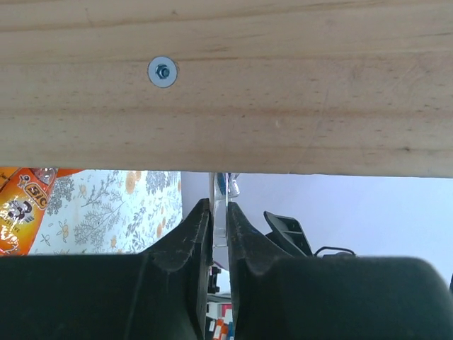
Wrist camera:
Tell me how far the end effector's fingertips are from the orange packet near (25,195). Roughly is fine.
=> Approximately 8 inches.
